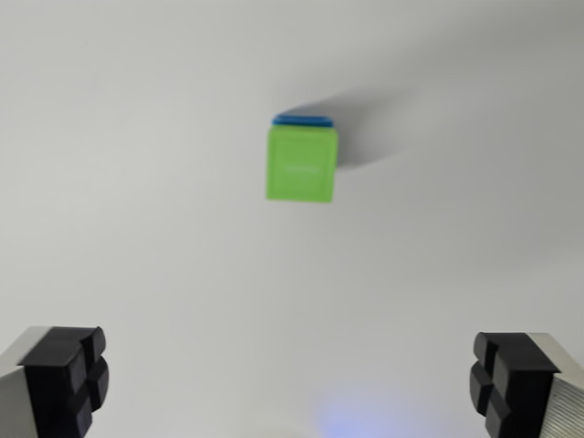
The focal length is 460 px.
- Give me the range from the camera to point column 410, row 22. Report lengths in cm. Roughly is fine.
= 42
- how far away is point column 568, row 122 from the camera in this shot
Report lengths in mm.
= 445
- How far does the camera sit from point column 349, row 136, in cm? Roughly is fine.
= 45
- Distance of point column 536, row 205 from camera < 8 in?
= no
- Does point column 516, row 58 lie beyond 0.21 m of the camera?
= yes
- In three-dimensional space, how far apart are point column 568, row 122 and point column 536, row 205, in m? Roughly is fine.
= 0.08
